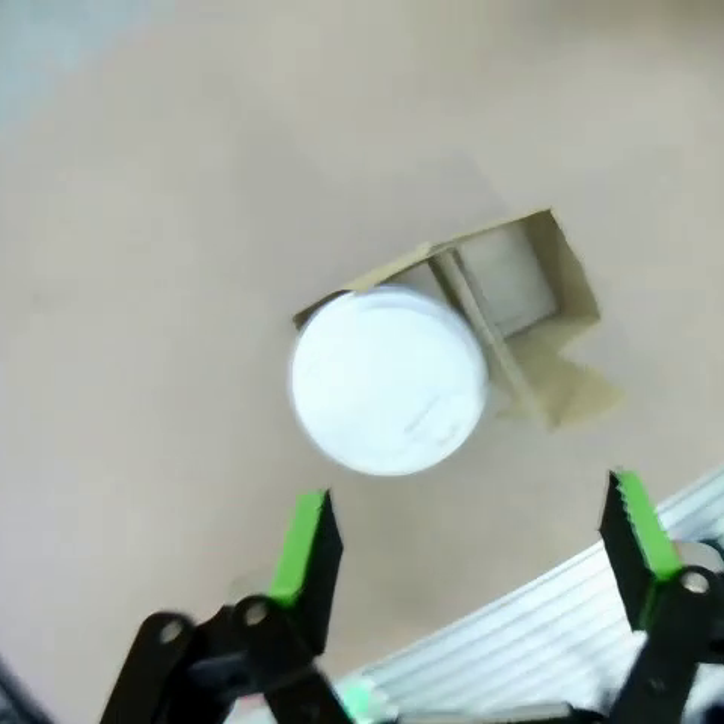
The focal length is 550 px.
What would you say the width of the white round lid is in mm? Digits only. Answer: 93
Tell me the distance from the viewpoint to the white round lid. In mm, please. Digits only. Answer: 252
